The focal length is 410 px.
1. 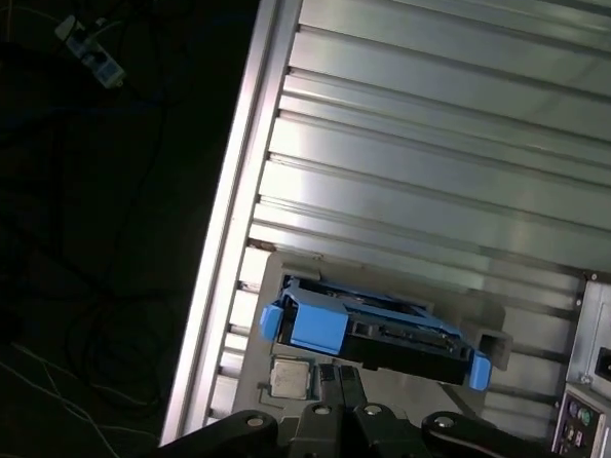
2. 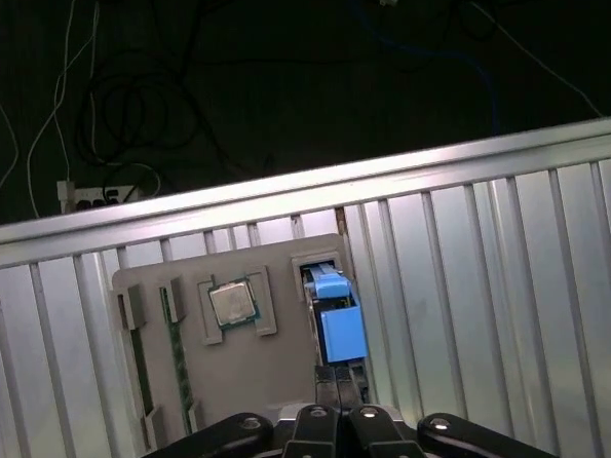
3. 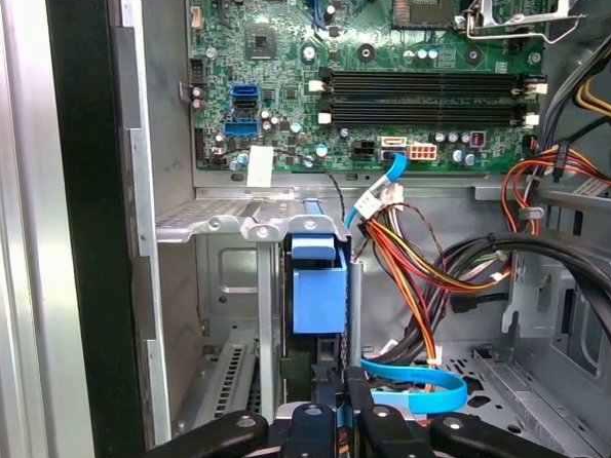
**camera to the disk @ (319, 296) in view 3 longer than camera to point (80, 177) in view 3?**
yes

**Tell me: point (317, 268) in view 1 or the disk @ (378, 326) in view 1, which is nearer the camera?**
the disk @ (378, 326) in view 1

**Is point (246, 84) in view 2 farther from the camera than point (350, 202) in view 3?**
yes

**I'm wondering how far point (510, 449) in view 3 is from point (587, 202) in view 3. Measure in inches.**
about 7.6 in

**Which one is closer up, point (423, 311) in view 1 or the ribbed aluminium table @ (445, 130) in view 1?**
point (423, 311) in view 1

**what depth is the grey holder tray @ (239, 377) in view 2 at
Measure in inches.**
about 14.2 in

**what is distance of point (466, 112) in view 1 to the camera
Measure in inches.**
about 14.4 in

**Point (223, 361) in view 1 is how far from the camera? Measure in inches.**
about 14.5 in

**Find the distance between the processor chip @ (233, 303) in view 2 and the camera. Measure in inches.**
about 13.6 in

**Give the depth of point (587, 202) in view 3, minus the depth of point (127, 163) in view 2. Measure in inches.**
-37.8 in

